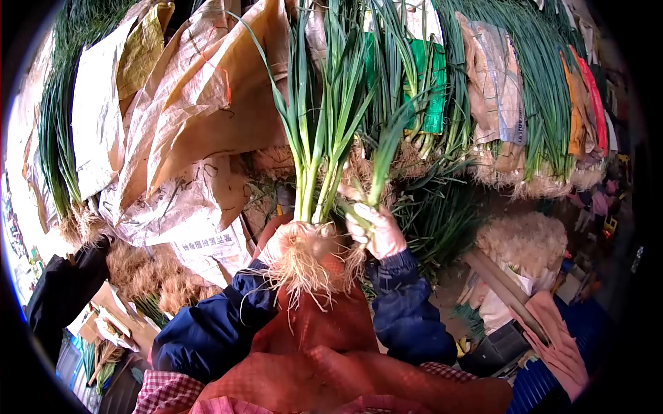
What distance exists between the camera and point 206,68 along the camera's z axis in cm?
32.2

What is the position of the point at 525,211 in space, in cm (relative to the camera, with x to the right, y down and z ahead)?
(183.6, 15.6, 128.7)

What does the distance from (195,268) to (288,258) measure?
1.15 metres

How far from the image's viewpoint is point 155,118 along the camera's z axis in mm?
282

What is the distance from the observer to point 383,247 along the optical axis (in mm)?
324

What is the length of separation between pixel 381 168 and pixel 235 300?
0.32m

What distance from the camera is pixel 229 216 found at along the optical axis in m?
0.47

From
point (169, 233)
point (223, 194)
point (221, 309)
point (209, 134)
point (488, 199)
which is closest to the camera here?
point (221, 309)

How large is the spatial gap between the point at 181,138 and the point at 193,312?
0.983ft

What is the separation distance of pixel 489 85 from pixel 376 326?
31.24 inches

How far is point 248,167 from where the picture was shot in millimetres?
543

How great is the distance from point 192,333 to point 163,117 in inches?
13.56

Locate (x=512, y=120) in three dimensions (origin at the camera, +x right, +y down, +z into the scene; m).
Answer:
(0.616, -0.246, 0.462)

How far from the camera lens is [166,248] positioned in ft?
3.48

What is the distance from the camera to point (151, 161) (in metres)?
0.25

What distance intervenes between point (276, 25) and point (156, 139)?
0.40 metres

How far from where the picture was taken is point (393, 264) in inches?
12.56

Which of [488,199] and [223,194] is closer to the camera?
[223,194]

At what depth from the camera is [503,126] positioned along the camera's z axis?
1.572ft

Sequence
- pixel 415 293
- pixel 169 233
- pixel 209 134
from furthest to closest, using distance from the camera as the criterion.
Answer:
pixel 169 233
pixel 209 134
pixel 415 293

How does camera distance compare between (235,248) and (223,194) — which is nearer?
(223,194)

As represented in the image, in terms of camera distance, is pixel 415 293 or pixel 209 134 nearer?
pixel 415 293

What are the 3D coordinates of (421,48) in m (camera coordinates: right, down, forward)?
(0.238, -0.368, 0.399)
